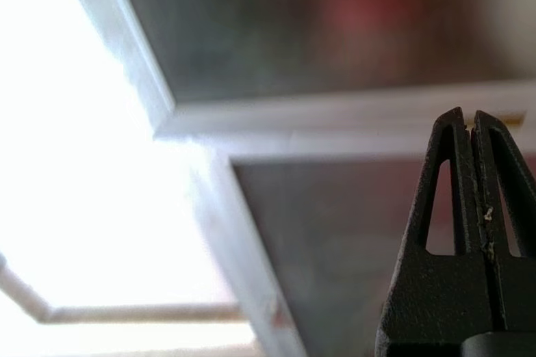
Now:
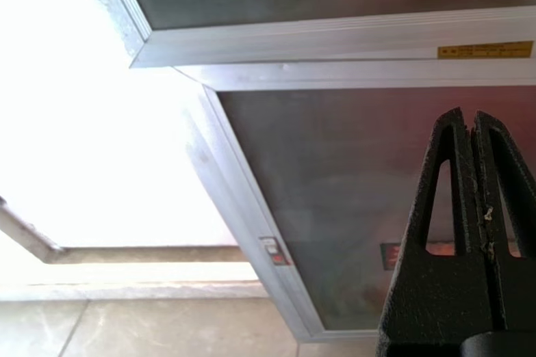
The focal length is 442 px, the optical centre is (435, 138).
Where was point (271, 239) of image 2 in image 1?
[272, 298]
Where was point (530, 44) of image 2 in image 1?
[523, 114]
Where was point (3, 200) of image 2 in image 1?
[4, 258]
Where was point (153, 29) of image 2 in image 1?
[177, 102]
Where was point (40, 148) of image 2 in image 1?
[48, 207]
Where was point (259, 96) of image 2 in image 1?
[268, 161]
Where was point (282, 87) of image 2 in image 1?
[290, 154]
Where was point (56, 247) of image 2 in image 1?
[51, 308]
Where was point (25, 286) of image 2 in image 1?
[16, 350]
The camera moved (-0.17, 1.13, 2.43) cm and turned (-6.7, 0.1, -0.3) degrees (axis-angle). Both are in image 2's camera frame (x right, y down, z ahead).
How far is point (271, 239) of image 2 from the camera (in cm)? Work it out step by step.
Same point in image 1: (272, 298)
Lens distortion: small
Corrected for the turn = (272, 298) rotated by (6.7, -0.1, 0.3) degrees = (276, 241)
Disparity in x = 276 - 271 = 5 px, too small to triangulate
Depth: about 62.6 cm
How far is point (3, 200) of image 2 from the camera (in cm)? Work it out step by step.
Same point in image 1: (4, 258)
Lens distortion: too large to triangulate
Depth: about 86.9 cm
